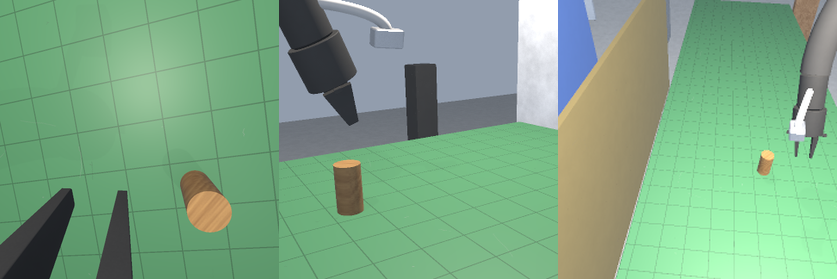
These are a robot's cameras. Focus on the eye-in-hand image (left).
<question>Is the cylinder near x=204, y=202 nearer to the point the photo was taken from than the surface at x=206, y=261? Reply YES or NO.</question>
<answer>YES</answer>
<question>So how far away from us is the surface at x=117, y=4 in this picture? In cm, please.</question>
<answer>Somewhere near 19.2 centimeters.</answer>
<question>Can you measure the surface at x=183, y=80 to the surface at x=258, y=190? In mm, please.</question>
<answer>~146 millimeters</answer>
